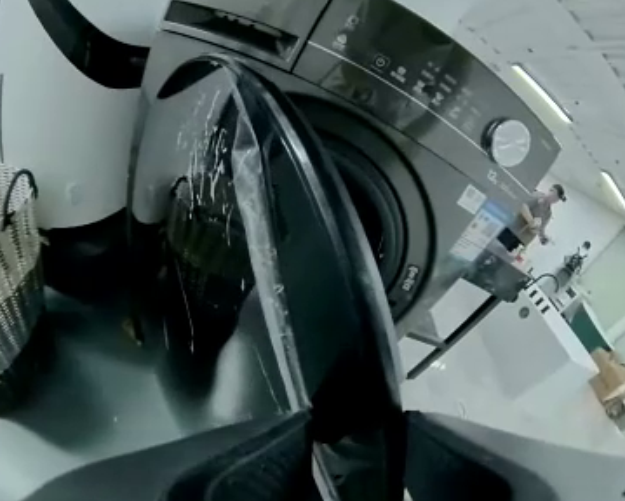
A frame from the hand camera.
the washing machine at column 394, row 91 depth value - 289 millimetres.
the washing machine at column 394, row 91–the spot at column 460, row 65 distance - 91 millimetres.
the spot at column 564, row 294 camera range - 3837 millimetres.
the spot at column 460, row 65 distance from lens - 262 millimetres.
